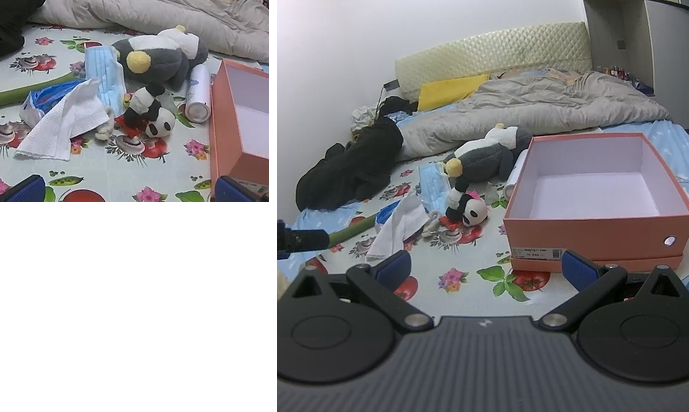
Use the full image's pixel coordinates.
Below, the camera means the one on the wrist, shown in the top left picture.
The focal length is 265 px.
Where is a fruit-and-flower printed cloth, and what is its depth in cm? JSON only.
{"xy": [110, 174], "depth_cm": 46.3}
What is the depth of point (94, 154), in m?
0.49
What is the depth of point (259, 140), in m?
0.61
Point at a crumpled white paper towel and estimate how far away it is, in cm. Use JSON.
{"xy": [64, 124], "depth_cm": 48.9}
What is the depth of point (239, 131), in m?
0.42
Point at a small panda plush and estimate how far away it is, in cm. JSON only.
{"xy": [153, 114], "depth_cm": 53.3}
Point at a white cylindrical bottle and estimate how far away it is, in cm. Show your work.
Pixel: (198, 96)
Edge pixels: (186, 93), (210, 93)
Apparent size = 210 − 186 = 24 px
True size ≈ 5.9 cm
Depth = focal length × true size / apparent size = 265 × 5.9 / 24 = 65.1 cm
